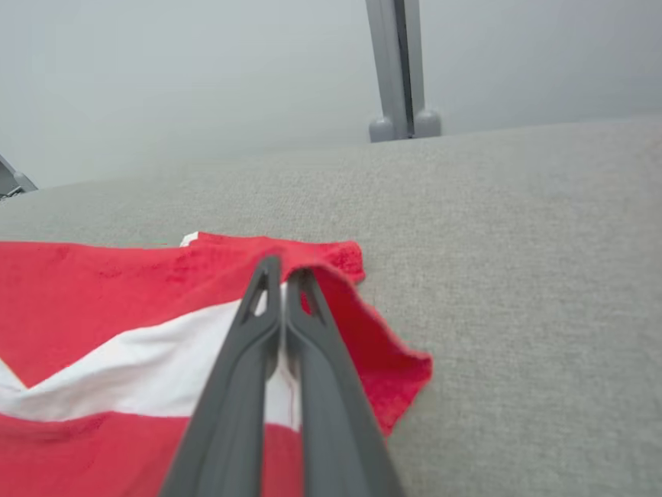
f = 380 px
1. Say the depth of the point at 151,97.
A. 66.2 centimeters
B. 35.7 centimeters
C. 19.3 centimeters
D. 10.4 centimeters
A
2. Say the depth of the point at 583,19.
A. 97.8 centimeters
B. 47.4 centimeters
B
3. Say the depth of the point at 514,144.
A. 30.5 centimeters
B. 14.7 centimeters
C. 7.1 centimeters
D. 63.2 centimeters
A
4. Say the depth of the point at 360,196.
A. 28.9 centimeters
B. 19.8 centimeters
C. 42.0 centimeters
A
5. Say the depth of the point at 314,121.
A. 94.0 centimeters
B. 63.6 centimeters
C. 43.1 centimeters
B
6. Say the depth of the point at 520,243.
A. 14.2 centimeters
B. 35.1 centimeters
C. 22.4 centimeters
C
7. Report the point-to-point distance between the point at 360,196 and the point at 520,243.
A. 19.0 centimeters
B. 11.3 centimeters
B
